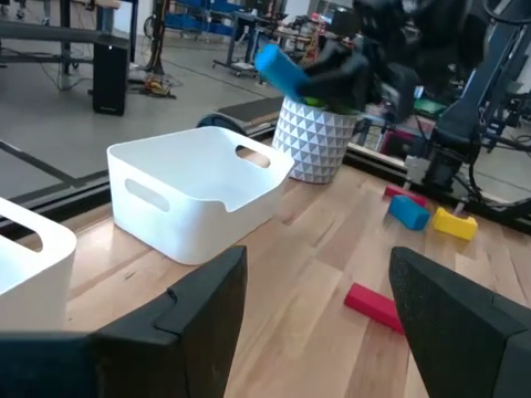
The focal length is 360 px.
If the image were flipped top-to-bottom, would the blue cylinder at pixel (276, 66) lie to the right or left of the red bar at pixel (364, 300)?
left

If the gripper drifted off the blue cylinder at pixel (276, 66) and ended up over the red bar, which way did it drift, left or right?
right

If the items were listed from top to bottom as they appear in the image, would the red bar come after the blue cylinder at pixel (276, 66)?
yes

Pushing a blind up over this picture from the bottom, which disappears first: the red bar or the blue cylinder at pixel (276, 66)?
the red bar

